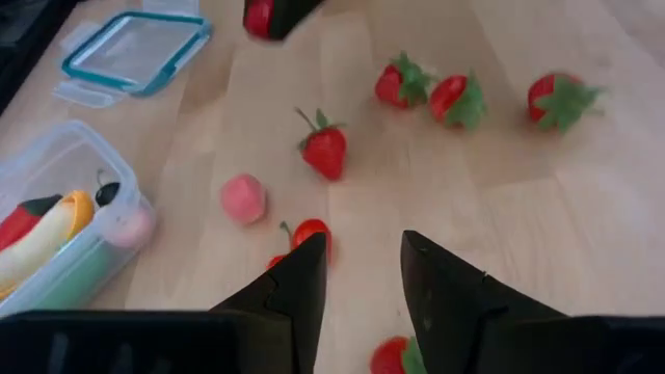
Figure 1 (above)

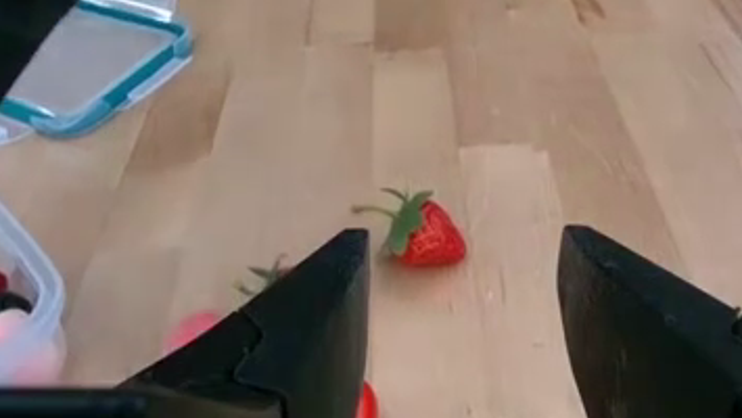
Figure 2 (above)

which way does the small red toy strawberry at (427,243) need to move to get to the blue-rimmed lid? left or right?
Left
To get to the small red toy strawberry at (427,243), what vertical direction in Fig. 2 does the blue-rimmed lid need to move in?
Down
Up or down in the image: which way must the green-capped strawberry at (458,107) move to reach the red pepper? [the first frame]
Down
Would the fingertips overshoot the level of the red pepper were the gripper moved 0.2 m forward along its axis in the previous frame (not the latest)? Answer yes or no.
Yes
